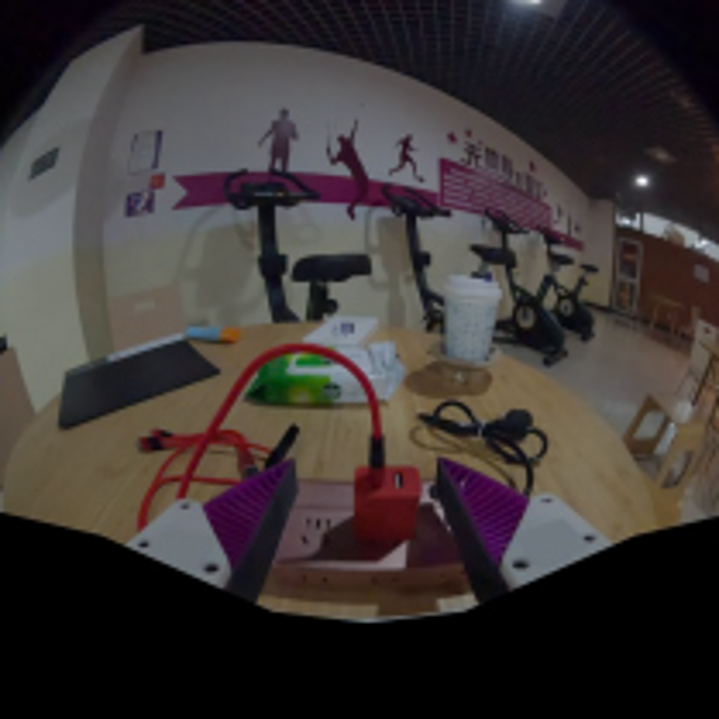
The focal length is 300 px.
<question>Give the depth of the pale power strip relative to the camera. Round it.</question>
<answer>6 inches</answer>
<question>Point to a red charger, then give the depth in inches.</question>
<answer>(387, 507), 6 inches</answer>
<question>Would you say the spot at pixel (600, 318) or the spot at pixel (249, 180) is farther from the camera?</question>
<answer>the spot at pixel (600, 318)</answer>
